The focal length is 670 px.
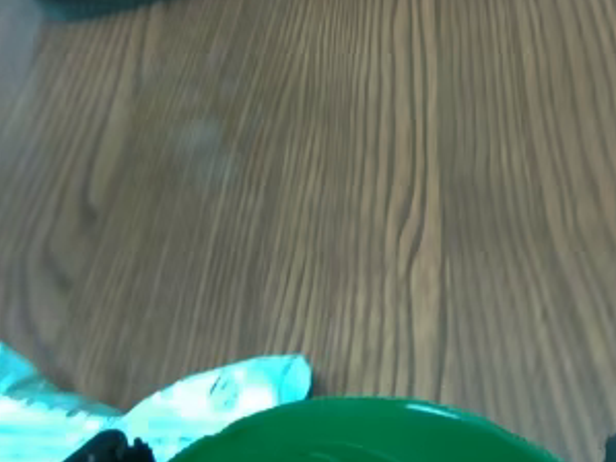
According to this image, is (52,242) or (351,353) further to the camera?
(52,242)

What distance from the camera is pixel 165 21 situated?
1.339ft

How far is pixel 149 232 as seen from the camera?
1.018 ft

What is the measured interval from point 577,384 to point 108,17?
0.36m

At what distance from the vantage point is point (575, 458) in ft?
0.64

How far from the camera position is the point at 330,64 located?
33.9cm

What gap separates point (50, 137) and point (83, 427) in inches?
8.07

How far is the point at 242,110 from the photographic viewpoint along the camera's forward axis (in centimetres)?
34.0

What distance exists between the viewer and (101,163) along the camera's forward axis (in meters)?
0.35

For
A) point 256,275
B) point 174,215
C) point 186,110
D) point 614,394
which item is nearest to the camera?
point 614,394

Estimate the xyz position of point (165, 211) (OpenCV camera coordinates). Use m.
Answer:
(-0.063, -0.009, 0.314)

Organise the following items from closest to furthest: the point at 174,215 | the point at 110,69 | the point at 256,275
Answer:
the point at 256,275 → the point at 174,215 → the point at 110,69

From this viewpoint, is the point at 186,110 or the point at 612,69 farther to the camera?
the point at 186,110

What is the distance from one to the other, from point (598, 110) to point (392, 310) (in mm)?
123

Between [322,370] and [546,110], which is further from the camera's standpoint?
[546,110]

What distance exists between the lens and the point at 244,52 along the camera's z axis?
36.7 centimetres

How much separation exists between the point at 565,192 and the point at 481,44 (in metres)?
0.10

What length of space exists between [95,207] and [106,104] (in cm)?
7.4

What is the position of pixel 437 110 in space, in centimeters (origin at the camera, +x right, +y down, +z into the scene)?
(5.9, -5.5, 29.8)

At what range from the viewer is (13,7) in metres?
0.48

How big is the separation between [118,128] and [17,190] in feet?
0.19

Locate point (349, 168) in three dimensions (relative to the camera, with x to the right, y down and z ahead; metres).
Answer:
(0.019, -0.028, 0.294)

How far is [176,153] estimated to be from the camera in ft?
1.10
